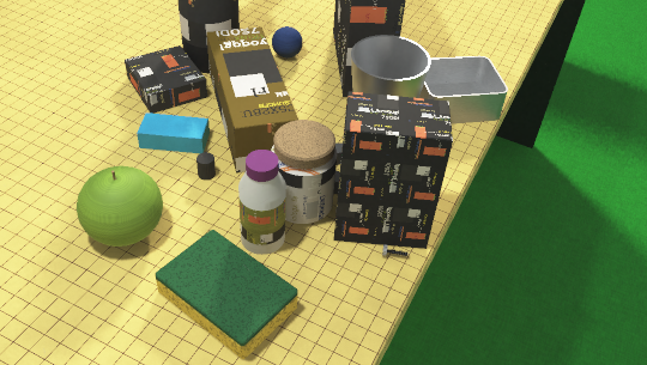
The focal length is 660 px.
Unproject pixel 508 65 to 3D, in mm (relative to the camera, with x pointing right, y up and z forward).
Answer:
(268, 170, 936)

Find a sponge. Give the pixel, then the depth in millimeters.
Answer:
(227, 292), 603 millimeters

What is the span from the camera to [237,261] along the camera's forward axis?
628 millimetres

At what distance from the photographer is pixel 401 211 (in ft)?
2.124

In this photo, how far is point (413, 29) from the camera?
99.0 centimetres

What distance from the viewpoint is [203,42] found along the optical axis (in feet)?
2.775

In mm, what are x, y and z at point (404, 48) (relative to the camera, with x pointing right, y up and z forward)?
(96, 158, 769)

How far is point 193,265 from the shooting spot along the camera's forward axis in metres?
0.622

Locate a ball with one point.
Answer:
[286,42]

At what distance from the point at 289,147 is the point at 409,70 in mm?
217

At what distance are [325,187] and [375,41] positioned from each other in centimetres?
20.6

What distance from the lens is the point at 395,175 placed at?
614 millimetres

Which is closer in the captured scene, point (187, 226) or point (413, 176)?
point (413, 176)

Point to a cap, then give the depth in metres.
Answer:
[206,165], 0.724 metres

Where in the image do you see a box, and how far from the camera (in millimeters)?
[165,79], 817 millimeters

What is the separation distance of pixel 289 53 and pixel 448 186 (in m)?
0.298

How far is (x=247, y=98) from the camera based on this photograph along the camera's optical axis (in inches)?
29.12

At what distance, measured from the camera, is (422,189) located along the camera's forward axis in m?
0.624

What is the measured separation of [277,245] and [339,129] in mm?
203
